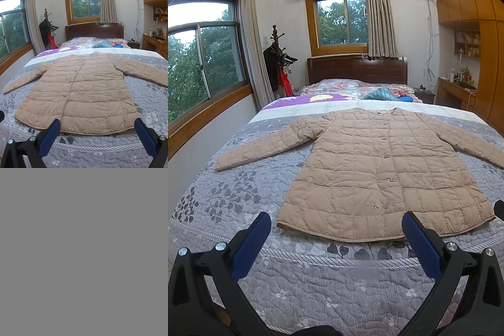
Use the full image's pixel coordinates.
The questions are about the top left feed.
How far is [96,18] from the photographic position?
232.4 cm

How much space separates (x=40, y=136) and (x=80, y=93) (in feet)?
1.00

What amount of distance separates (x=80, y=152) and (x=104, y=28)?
3.02 meters

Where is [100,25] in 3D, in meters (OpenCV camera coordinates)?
(0.444, -1.849, 2.398)

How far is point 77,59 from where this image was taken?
0.63 metres

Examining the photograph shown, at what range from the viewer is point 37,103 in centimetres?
36.3

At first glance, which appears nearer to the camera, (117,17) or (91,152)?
(91,152)

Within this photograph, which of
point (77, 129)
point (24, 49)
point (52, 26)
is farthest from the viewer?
point (52, 26)

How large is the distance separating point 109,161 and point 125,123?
12.6cm

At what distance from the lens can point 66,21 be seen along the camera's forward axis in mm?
2481

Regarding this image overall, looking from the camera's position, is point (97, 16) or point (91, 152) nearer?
point (91, 152)

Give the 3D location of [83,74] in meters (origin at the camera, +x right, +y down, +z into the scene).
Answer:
(-0.002, -0.049, 0.471)

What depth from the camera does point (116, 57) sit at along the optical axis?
0.57 m

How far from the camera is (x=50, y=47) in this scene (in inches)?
91.70

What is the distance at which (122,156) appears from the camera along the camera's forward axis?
0.579ft

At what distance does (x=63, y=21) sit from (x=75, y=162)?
3.34m

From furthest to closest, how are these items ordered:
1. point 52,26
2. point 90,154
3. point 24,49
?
point 52,26
point 24,49
point 90,154

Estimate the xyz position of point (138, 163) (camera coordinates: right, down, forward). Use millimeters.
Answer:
(142, 219, 141)

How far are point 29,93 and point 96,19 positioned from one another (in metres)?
2.92

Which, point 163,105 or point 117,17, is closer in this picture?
point 163,105

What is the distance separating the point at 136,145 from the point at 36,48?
241.8cm

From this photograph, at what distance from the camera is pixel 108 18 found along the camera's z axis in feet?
7.19

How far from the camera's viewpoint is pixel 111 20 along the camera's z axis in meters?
2.21
